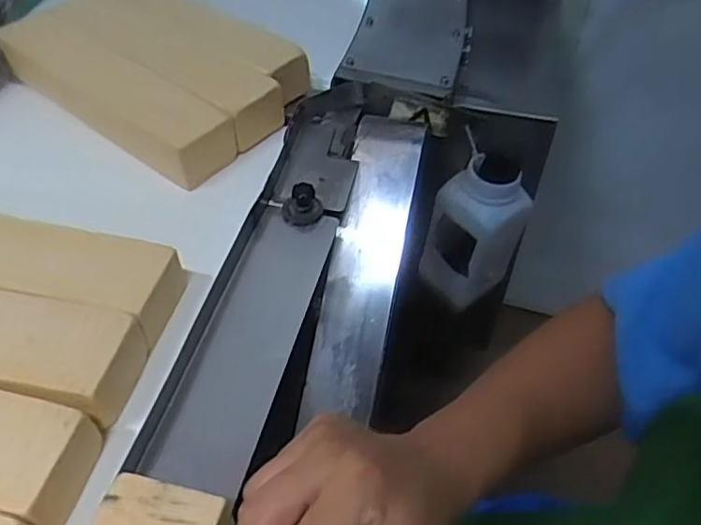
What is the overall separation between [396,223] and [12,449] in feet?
1.441

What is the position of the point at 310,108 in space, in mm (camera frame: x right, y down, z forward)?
(-49, -187, 753)

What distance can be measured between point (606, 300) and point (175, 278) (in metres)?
0.358

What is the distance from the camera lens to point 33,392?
44.4 centimetres

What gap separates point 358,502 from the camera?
27.6 centimetres

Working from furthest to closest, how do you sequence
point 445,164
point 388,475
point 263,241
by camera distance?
point 445,164, point 263,241, point 388,475

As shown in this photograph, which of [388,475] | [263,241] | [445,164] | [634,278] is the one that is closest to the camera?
[388,475]

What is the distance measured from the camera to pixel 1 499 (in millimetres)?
397

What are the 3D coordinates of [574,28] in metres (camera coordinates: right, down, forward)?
(0.445, -0.464, 1.233)

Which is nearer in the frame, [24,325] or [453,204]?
[24,325]

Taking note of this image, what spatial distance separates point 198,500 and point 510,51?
98.5 cm

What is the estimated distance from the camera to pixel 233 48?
722 millimetres

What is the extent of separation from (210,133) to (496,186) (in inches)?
13.69

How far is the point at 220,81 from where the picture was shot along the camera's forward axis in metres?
0.693

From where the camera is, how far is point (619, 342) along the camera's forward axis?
405 mm

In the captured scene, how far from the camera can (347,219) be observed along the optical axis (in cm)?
68.6

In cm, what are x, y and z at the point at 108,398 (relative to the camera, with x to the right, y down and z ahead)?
(-18.1, 10.2, 46.5)

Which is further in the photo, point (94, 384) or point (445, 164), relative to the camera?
point (445, 164)

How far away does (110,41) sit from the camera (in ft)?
2.353

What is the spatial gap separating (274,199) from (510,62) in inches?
26.66

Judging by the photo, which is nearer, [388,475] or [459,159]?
[388,475]

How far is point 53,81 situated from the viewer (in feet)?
2.370

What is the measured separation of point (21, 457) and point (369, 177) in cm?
44.0
